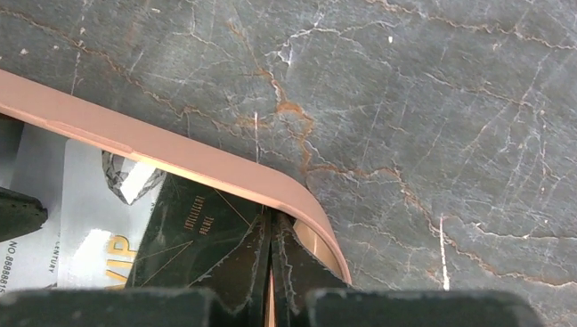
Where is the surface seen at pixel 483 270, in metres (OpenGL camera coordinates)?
(0.087, -0.048, -0.172)

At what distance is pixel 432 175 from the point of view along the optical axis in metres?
0.160

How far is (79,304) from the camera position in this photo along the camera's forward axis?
1.25 inches

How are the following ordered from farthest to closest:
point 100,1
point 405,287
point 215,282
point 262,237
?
point 405,287 > point 100,1 > point 262,237 > point 215,282

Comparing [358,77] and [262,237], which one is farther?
[358,77]

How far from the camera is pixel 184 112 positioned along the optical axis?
151 mm

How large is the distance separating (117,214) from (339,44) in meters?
0.105

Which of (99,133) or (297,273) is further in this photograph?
(99,133)

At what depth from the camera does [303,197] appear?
0.134 m

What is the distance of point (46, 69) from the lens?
145mm

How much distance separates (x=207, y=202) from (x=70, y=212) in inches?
2.03

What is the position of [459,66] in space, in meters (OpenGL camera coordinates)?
(0.065, 0.037, -0.149)

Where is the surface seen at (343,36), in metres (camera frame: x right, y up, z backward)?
(0.020, 0.047, -0.145)

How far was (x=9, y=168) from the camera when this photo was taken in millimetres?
141

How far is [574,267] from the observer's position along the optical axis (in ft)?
0.566

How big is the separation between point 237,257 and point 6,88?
93 millimetres

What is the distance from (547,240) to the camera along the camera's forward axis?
16.9 cm

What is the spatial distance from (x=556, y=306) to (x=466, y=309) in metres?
0.189

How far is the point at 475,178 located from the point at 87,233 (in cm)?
15.7

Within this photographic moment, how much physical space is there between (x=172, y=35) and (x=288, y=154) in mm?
63

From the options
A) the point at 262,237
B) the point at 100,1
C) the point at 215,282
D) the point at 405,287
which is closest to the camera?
the point at 215,282

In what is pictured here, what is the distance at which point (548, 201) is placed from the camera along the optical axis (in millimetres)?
164

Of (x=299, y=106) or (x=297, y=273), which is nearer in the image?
(x=297, y=273)
